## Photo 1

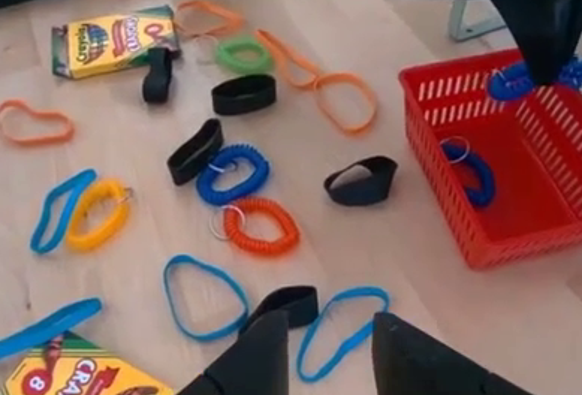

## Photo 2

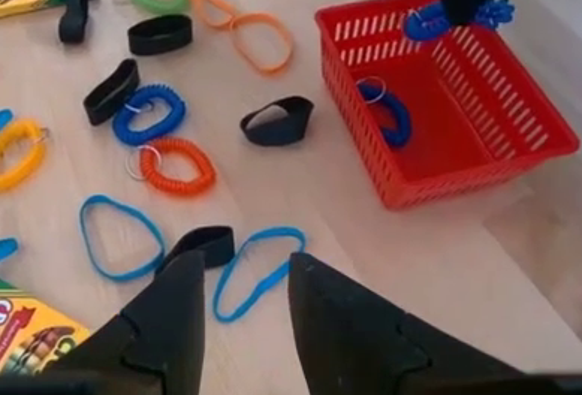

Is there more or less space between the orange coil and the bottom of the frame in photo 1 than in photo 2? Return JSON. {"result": "less"}
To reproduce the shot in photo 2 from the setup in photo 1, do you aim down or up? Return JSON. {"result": "down"}
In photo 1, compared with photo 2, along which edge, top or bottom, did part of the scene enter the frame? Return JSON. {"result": "top"}
